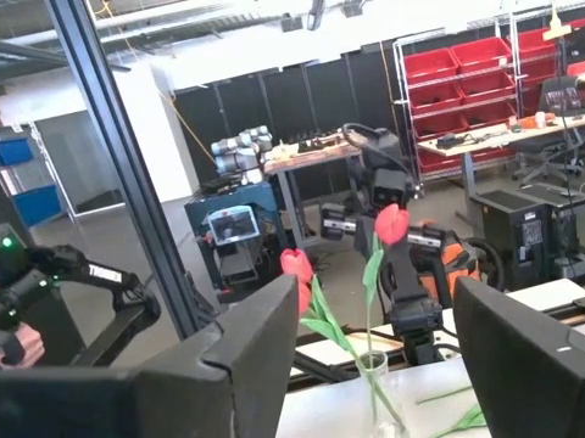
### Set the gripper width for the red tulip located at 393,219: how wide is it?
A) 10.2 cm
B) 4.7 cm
B

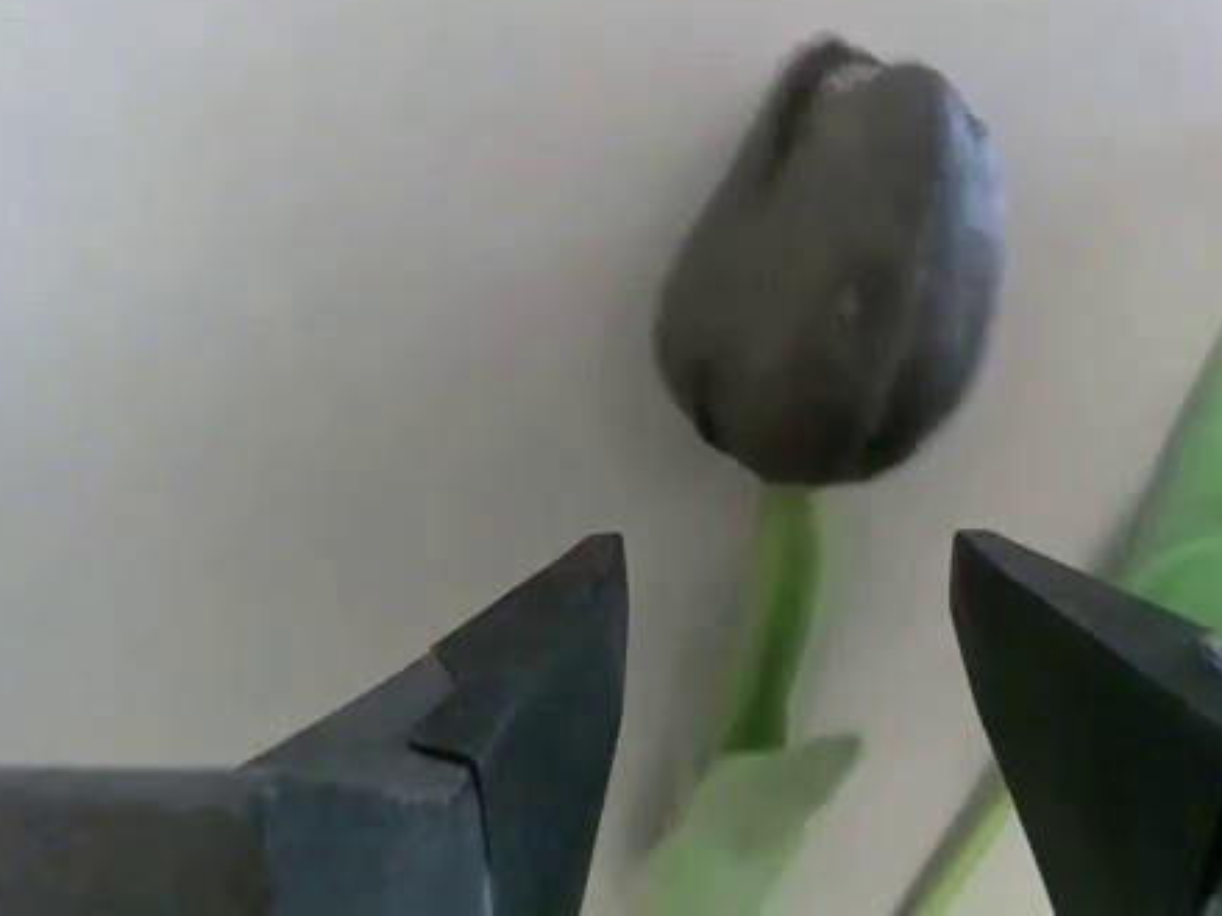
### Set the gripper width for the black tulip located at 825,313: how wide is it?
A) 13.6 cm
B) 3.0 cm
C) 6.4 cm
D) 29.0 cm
B

